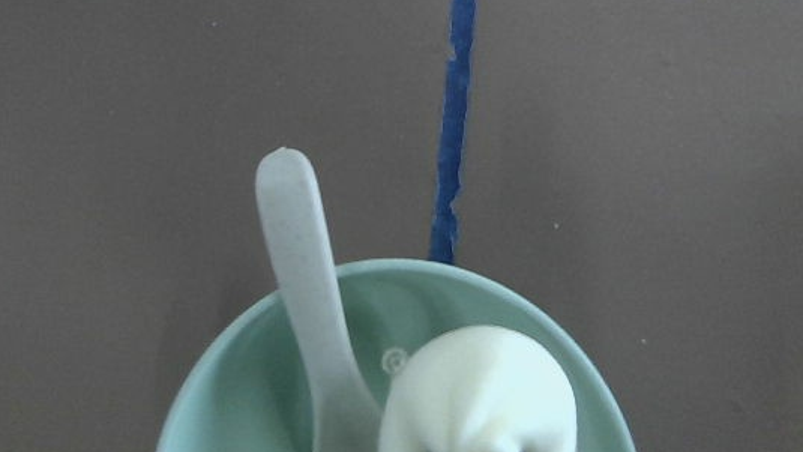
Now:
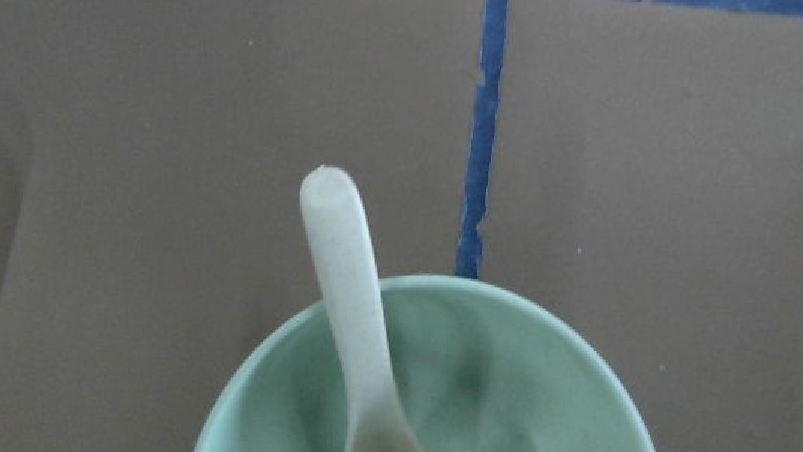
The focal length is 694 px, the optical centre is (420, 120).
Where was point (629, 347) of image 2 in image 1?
[608, 324]
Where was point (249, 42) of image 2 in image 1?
[213, 24]
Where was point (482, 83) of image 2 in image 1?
[452, 58]
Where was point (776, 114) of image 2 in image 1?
[757, 81]
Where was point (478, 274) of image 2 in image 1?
[452, 252]
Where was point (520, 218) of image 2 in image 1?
[494, 196]
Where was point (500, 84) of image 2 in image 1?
[471, 59]
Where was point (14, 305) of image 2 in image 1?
out of view
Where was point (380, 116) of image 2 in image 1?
[349, 96]
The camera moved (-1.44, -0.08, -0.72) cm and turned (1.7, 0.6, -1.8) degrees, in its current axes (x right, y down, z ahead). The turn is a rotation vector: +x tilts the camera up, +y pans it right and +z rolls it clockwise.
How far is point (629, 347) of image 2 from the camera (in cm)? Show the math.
Match in image 1: (608, 324)
Lens distortion: small
Corrected for the turn = (608, 324) rotated by (-1.7, -0.6, 1.8) degrees = (595, 352)
Shift in x = 595 − 629 = -34 px
Pixels from centre = 595 − 420 = 175 px
Depth = (focal length × move right − pixels from centre × move ahead) ÷ shift = (694 × (-1.44) − 175 × (-0.72)) ÷ (-34) = (-999.36 − (-126)) ÷ (-34) = -873.36 ÷ (-34) = 25.7 cm
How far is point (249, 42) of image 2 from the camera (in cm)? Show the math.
Match in image 1: (213, 24)
Lens distortion: small
Corrected for the turn = (213, 24) rotated by (-1.7, -0.6, 1.8) degrees = (209, 38)
Shift in x = 209 − 249 = -40 px
Pixels from centre = 209 − 420 = -211 px
Depth = (focal length × move right − pixels from centre × move ahead) ÷ shift = (694 × (-1.44) − (-211) × (-0.72)) ÷ (-40) = (-999.36 − 151.92) ÷ (-40) = -1151.28 ÷ (-40) = 28.8 cm
